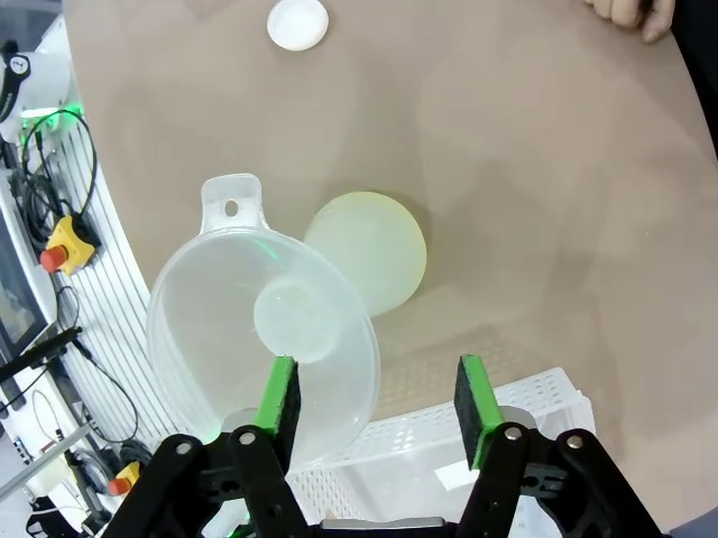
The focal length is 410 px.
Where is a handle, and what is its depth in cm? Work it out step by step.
Location: (230, 196)
Edge pixels: (229, 175), (234, 227)
Size in the image = sqrt((234 - 229)^2 + (227 - 175)^2) = 52 px
Real size ≈ 1.9 cm
Distance = focal length * real size / size in the image = 410 * 1.9 / 52 = 15.0 cm
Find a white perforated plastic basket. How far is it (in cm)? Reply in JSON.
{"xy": [383, 481], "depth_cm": 42.2}
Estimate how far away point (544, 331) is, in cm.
33.6
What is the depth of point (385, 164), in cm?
32.9
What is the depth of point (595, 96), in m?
0.27
